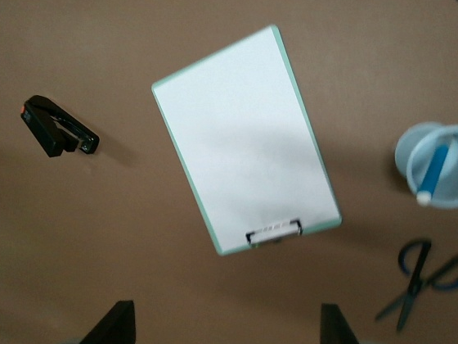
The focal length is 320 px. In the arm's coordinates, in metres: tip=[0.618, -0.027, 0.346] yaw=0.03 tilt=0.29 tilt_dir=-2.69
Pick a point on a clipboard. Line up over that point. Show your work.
Clipboard: pixel (234, 112)
Spot straight below the gripper: (301, 183)
Error right in the image ≈ -0.106 m
Error up in the image ≈ 0.108 m
Image right, in the arm's axes = (cos(yaw), sin(yaw)) = (cos(0.03), sin(0.03)) = (1.000, 0.030)
Image up, in the arm's axes = (-sin(yaw), cos(yaw)) = (-0.030, 1.000)
Move = error right * image right + error up * image up = -0.106 * (1.000, 0.030) + 0.108 * (-0.030, 1.000) = (-0.109, 0.105) m
Target = tip + move = (0.618, -0.027) + (-0.109, 0.105) = (0.509, 0.078) m
Length of the move = sqrt((-0.109)^2 + 0.105^2) = 0.151 m
Lined up before the move (within 0.02 m)? 0.151 >= 0.02, so no
